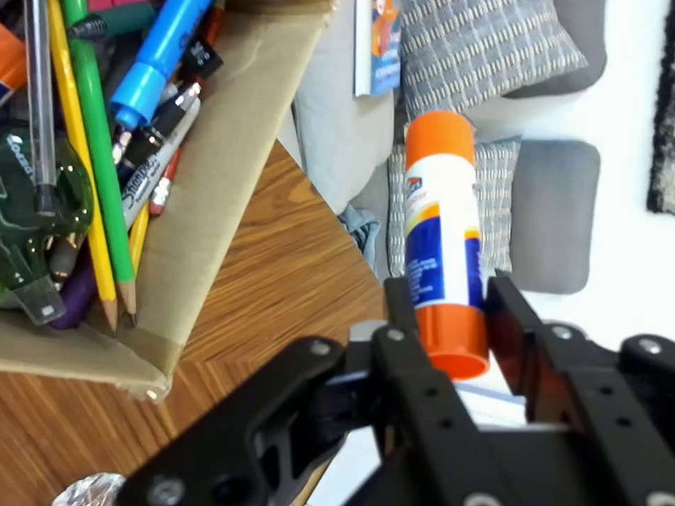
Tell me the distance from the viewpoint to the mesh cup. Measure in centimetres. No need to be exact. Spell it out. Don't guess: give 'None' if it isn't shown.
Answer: None
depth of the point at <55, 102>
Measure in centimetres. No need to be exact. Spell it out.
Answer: twenty-two centimetres
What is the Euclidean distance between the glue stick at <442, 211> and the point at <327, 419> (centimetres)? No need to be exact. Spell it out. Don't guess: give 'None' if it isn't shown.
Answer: nine centimetres
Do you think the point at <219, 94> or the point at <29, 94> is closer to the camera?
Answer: the point at <29, 94>
